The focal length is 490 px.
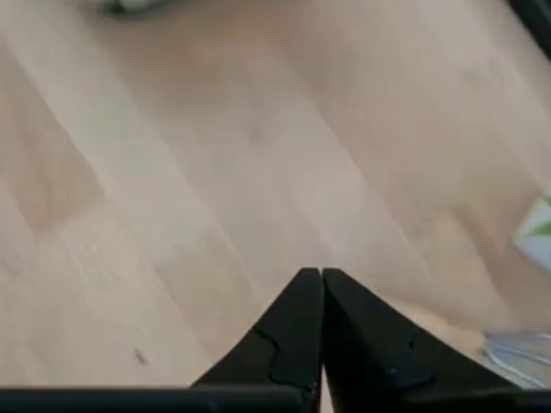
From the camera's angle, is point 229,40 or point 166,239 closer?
point 166,239

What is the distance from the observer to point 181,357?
28.8cm

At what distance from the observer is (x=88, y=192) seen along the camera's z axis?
0.973 ft

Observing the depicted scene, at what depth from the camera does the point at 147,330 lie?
11.37 inches

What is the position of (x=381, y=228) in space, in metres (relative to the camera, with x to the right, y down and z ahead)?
(0.067, 0.014, 0.311)

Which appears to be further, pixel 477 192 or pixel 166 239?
pixel 477 192

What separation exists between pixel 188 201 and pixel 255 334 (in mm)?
236

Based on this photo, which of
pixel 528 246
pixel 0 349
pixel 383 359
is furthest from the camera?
pixel 528 246

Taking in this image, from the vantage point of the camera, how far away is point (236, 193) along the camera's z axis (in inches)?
12.03

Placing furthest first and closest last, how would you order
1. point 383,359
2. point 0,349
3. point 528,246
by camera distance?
point 528,246 → point 0,349 → point 383,359

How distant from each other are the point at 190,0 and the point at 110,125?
0.325 ft

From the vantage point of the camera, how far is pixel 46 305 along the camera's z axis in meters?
0.285

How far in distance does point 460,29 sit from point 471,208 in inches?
4.93

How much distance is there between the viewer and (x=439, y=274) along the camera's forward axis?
0.311m

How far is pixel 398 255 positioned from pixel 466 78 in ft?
0.431

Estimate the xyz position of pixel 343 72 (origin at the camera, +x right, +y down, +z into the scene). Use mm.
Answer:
(45, -89, 325)

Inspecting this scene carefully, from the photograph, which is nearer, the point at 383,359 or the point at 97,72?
the point at 383,359

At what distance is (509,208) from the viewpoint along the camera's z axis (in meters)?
0.320

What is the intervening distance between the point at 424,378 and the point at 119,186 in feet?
0.877

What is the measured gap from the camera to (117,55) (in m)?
0.311

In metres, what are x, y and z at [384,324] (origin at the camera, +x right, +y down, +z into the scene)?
(0.017, 0.018, 0.075)

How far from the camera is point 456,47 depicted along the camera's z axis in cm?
33.6

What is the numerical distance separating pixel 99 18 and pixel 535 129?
0.298 m
